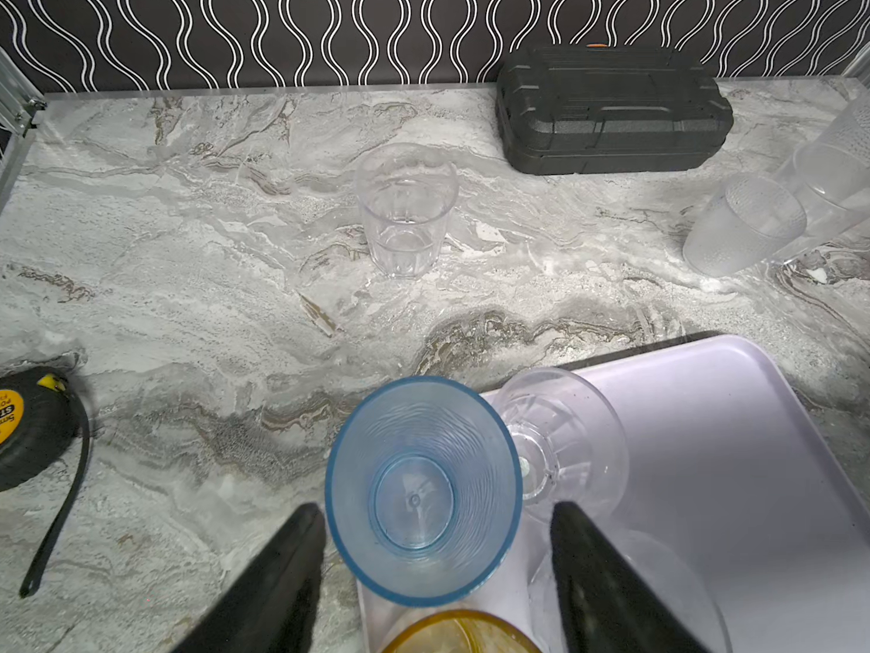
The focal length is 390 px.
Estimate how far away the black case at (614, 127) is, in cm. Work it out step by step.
Actual size: about 14.1 cm
Edges: (612, 47), (616, 172)
Size in the image = sqrt((616 - 612)^2 + (172 - 47)^2) = 125 px
Distance = focal length * actual size / size in the image = 390 * 14.1 / 125 = 44.0 cm
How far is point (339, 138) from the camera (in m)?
0.454
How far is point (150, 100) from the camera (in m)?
0.451
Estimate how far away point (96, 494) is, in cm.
27.1
